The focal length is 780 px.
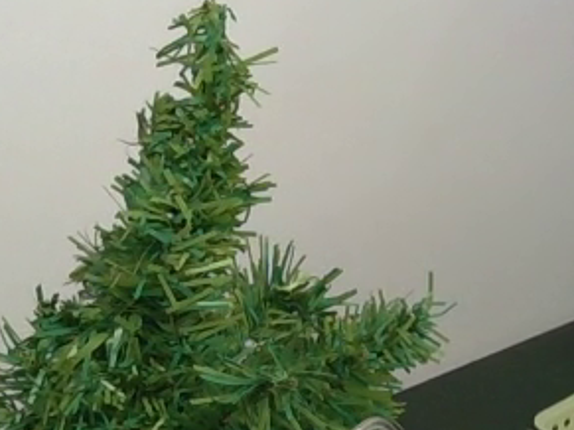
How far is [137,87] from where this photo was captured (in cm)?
68.6

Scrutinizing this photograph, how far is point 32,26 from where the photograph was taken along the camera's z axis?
2.089 feet

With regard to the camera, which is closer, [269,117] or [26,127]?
[26,127]

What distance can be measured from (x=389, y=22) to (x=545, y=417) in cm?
40.4

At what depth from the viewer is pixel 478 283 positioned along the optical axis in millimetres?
924

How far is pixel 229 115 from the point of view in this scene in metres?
0.290

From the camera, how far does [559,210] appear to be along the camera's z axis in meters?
0.959

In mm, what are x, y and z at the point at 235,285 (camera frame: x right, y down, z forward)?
(-21, 28, 311)

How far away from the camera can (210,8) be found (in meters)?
0.278

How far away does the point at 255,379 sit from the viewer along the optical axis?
0.829ft

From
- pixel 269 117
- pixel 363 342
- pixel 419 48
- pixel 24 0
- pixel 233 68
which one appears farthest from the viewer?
pixel 419 48

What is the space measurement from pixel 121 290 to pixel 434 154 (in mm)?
616

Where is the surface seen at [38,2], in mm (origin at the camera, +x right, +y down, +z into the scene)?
(-199, -168, 635)

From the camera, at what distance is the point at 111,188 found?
0.693 meters

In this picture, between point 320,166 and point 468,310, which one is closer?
point 320,166

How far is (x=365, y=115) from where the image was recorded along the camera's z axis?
2.629 feet

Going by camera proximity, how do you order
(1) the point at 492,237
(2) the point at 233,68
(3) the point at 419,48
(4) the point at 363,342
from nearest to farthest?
(2) the point at 233,68 → (4) the point at 363,342 → (3) the point at 419,48 → (1) the point at 492,237

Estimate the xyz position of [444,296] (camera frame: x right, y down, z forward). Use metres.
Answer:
(0.183, 0.096, 0.904)

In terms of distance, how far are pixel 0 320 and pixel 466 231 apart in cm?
51.6

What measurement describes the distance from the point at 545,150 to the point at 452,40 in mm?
191

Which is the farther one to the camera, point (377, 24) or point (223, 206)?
point (377, 24)

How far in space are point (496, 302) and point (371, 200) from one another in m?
0.235

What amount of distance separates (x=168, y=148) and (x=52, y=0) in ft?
1.341
